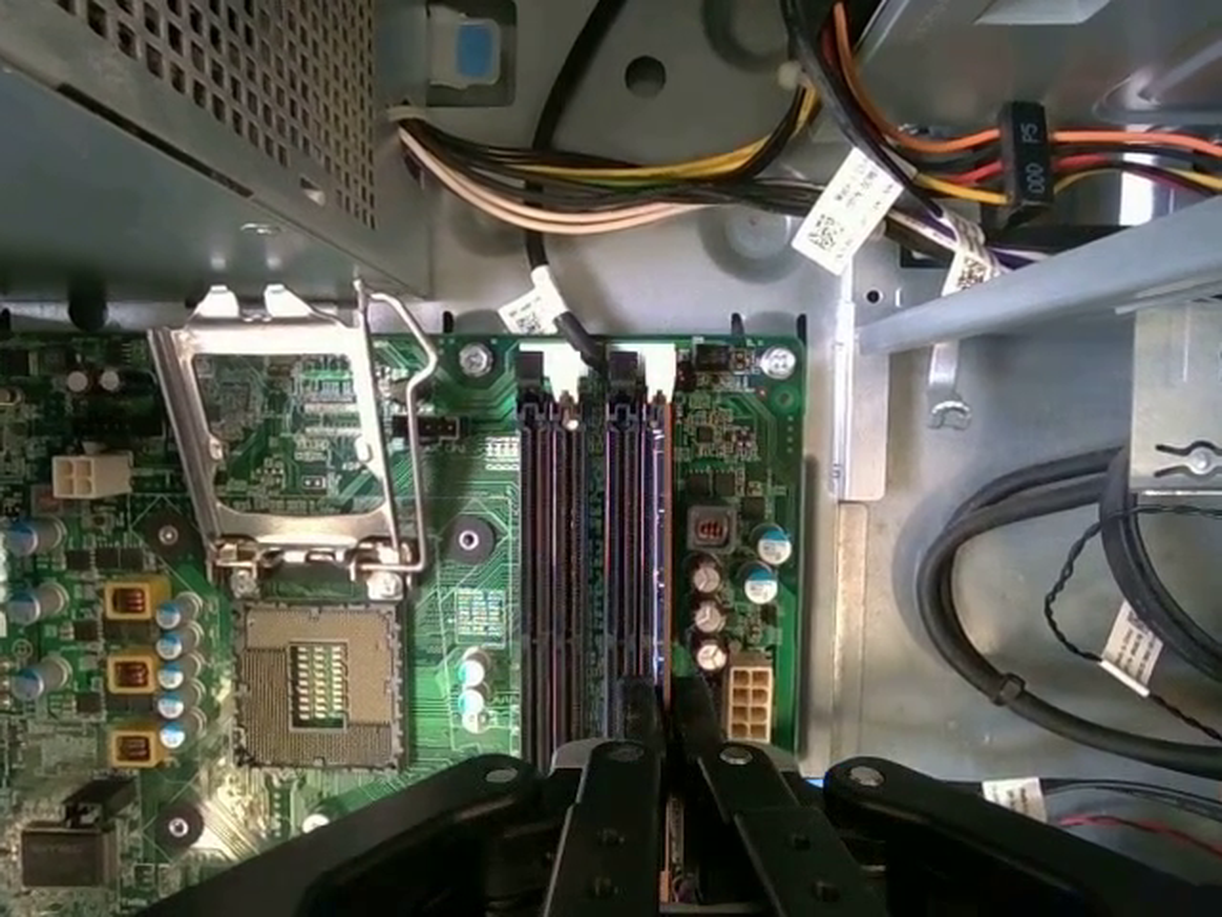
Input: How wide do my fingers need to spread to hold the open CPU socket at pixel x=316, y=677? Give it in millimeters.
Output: 40 millimeters
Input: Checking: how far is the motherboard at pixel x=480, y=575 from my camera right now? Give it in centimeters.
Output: 18.5 centimeters
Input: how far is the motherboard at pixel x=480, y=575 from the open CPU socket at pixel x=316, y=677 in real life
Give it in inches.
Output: 1.9 inches
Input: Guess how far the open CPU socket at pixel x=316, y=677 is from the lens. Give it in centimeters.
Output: 18.7 centimeters
